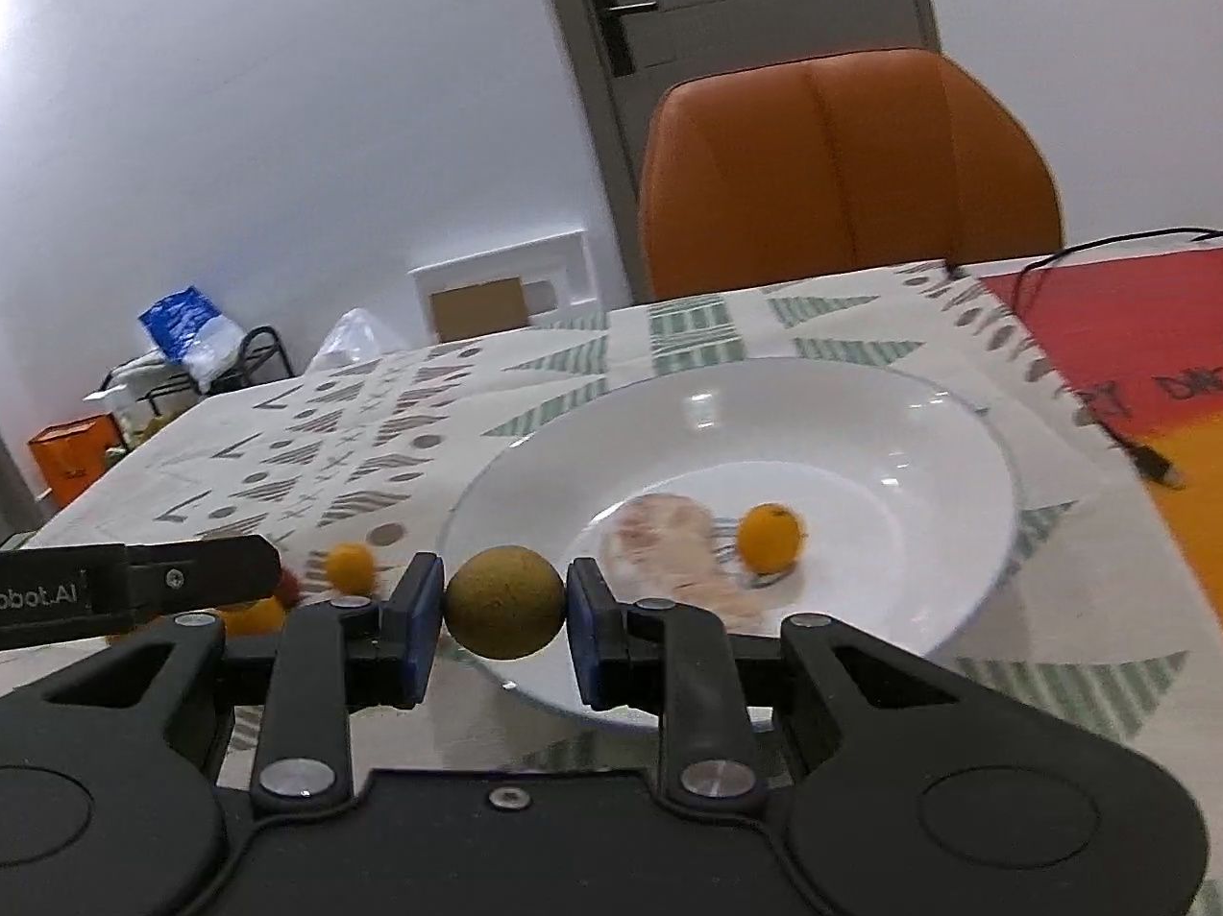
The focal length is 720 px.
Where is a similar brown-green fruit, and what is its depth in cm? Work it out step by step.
Location: (503, 597)
Endpoints: (505, 546), (505, 660)
Span in pixels = 660 − 546 = 114 px
Real span ≈ 2.0 cm
Depth = focal length × real span / span in pixels = 720 × 2.0 / 114 = 12.6 cm
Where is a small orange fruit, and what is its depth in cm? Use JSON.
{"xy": [770, 536], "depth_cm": 23.4}
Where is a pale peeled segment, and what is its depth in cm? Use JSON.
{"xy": [668, 544], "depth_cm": 25.1}
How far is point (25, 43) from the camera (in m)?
1.751
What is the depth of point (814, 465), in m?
0.280
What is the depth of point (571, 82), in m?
1.568
